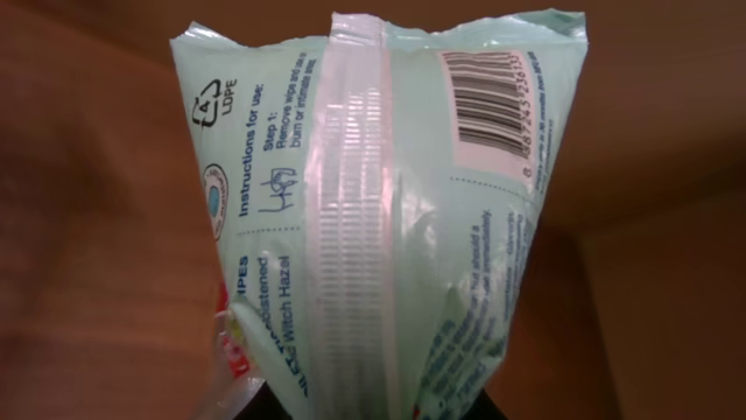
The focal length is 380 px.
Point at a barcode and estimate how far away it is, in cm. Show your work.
Position in the image: (493, 98)
Edges: (454, 106), (530, 104)
Size in pixels = sqrt((530 - 454)^2 + (106 - 104)^2) = 76 px
True size ≈ 1.5 cm
Depth = focal length * true size / size in pixels = 380 * 1.5 / 76 = 7.5 cm
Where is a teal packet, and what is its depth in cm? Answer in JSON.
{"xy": [377, 130], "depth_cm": 6.9}
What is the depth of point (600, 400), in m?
0.758
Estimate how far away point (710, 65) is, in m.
0.493
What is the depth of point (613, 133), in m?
0.623
